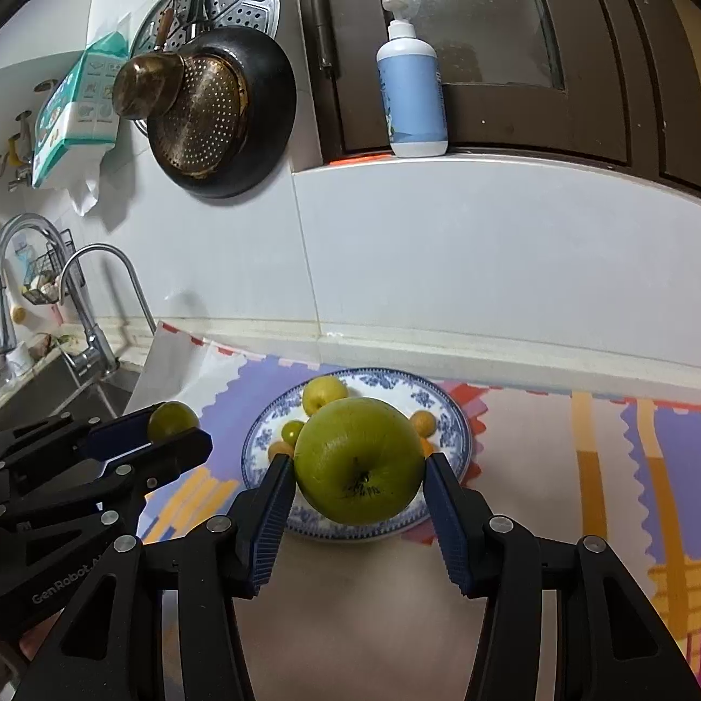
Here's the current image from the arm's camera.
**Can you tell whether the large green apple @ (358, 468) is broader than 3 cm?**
Yes

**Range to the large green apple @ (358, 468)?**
I'd estimate 10.7 cm.

